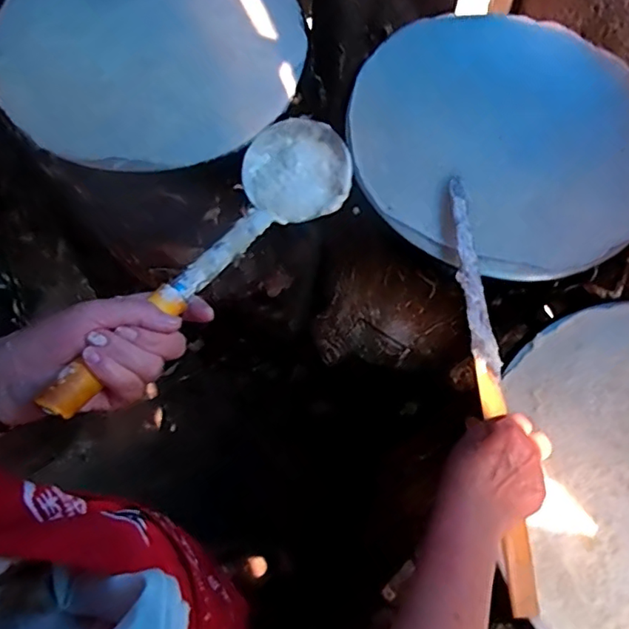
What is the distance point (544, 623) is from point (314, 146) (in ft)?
1.593

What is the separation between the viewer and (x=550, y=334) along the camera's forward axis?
1.933 ft

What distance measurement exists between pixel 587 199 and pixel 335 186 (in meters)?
0.341

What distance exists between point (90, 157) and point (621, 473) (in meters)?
0.653

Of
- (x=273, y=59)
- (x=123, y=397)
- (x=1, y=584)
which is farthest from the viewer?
(x=273, y=59)

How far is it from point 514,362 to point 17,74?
2.229 ft

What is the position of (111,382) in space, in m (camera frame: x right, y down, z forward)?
(-0.132, 0.044, 0.362)

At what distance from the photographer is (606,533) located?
0.518m

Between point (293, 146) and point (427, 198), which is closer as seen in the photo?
point (293, 146)

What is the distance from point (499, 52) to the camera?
0.738m

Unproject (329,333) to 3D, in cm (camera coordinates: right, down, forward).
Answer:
(3.0, 3.7, 110.8)

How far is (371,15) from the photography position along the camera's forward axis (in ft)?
3.021

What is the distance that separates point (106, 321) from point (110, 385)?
1.63 inches

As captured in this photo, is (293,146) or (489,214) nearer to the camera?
(293,146)

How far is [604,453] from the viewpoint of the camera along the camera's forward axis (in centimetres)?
54.0

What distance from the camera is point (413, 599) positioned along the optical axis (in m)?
0.401

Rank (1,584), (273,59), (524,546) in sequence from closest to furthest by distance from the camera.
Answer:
(1,584), (524,546), (273,59)

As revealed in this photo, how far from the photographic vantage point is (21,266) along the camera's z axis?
1028mm

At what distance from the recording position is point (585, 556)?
51.4 cm

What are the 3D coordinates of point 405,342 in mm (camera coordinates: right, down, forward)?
(148, 45, 907)

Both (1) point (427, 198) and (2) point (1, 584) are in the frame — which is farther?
(1) point (427, 198)

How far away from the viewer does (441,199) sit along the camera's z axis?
25.03 inches

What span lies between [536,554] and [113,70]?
70.6 cm
